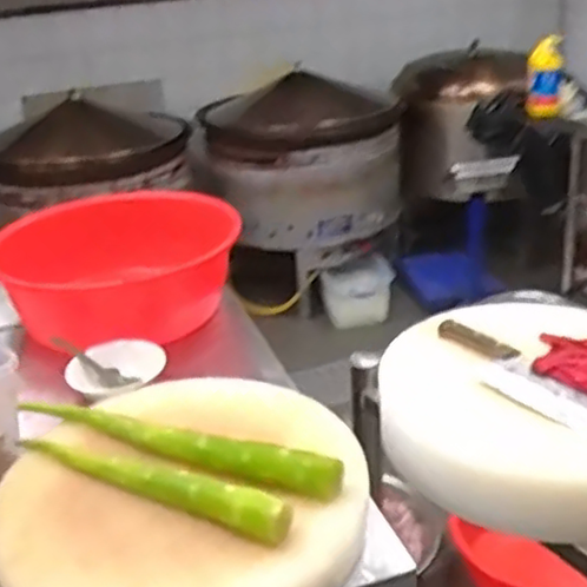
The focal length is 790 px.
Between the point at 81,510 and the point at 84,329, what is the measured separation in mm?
453

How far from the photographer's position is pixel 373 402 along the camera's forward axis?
1260mm

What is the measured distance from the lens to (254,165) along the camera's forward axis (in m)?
2.922

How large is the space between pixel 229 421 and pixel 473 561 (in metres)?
1.016

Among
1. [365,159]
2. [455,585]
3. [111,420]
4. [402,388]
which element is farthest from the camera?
[365,159]

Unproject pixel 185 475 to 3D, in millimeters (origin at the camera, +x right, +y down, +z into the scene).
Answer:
(-124, 207, 910)

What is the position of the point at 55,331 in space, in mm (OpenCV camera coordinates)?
(-399, 64, 1314)

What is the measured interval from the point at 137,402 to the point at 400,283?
6.270 ft

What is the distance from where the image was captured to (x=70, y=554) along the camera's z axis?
0.873 meters

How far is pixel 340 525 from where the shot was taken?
87.9 centimetres

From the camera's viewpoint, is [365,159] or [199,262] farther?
[365,159]

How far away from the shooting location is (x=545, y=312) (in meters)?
1.276

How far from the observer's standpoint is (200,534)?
879 millimetres

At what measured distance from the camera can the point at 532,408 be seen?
1.057m

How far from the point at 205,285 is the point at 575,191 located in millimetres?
1787

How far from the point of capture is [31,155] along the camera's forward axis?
2.736m

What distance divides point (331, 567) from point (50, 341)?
2.291 feet

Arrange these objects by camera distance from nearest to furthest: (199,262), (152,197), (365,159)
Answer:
(199,262) → (152,197) → (365,159)

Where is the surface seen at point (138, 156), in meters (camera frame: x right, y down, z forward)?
(-0.560, -0.496, 2.800)

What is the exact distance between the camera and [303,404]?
1064 millimetres

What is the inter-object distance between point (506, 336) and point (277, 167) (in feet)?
6.118

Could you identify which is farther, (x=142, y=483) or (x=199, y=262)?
(x=199, y=262)

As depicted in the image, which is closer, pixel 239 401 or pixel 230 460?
pixel 230 460
